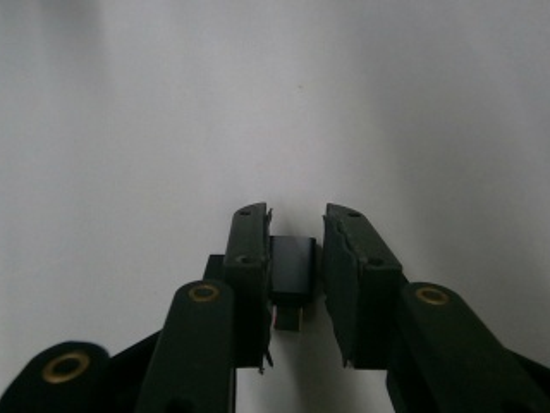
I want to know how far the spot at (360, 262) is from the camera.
7.0cm

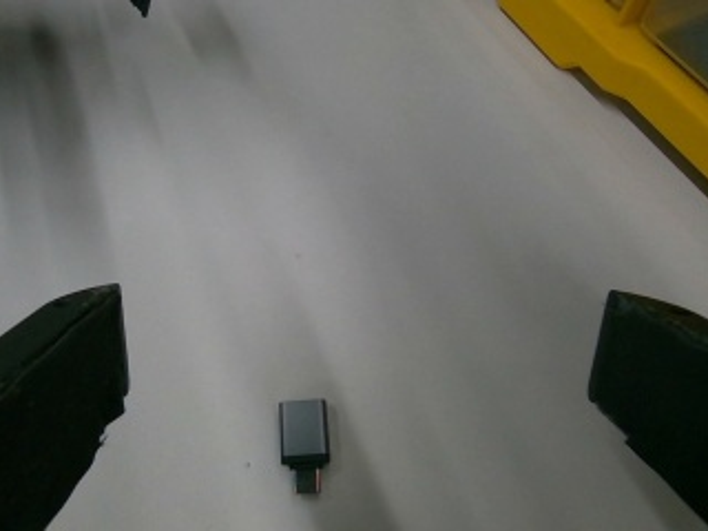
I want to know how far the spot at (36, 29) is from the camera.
24.3cm

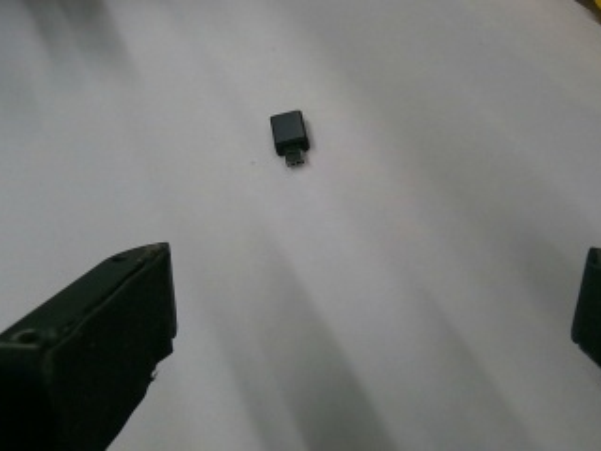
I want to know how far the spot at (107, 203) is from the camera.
18.1cm

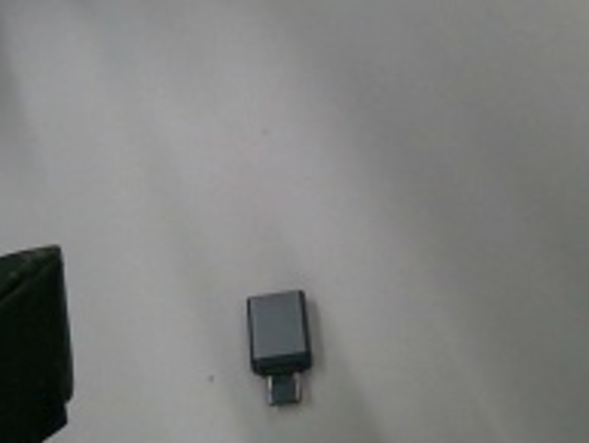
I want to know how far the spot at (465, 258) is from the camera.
17.3cm

